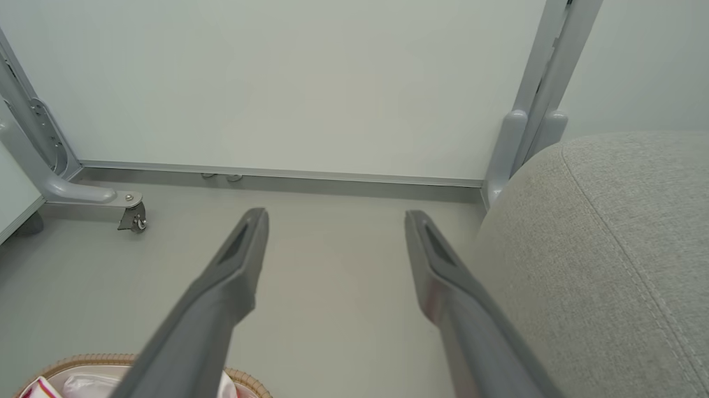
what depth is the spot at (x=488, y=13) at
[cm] approx. 52.9 centimetres
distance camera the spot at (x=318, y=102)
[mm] approx. 635 millimetres
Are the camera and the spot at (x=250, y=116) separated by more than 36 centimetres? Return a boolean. true
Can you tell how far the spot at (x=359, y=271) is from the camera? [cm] approx. 64.3 centimetres
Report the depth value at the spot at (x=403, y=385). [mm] approx. 499 millimetres
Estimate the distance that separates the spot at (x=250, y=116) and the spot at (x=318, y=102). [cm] approx. 14.2 centimetres
